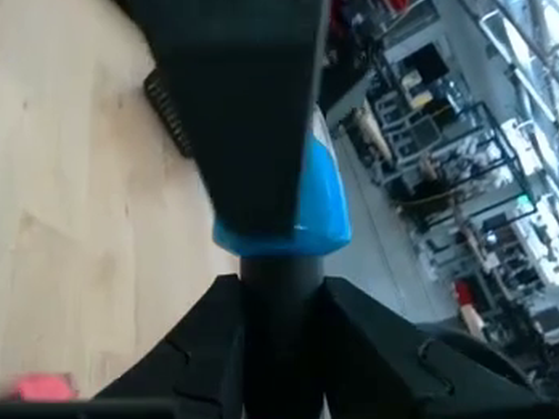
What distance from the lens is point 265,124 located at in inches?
3.42

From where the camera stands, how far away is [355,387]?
80 mm

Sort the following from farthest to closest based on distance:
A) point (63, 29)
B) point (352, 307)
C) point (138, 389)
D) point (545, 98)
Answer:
point (545, 98)
point (63, 29)
point (352, 307)
point (138, 389)

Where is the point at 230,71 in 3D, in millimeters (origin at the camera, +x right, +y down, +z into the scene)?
(-8, -23, 84)

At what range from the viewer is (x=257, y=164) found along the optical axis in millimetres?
88

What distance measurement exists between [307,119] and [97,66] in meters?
0.395

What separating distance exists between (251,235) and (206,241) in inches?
15.09

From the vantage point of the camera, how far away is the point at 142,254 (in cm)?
37.1

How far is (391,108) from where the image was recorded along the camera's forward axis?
205.64 inches

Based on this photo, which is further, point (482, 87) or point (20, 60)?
point (482, 87)

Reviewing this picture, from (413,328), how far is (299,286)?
0.072 ft

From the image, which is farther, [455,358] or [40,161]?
[40,161]

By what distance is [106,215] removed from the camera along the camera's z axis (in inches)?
13.87

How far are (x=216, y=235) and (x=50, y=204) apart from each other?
252 mm

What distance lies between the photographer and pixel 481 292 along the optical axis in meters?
4.992

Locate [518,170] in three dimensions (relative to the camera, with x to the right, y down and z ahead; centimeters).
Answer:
(216.0, -35.4, 497.5)

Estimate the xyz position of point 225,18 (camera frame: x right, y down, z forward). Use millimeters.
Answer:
(-9, -31, 84)

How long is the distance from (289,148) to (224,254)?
41.2 centimetres

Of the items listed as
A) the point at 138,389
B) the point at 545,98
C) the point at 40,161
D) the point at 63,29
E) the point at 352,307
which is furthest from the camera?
the point at 545,98

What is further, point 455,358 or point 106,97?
point 106,97

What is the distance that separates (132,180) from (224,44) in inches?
13.26

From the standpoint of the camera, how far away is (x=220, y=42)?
0.274ft

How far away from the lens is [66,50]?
0.398 metres
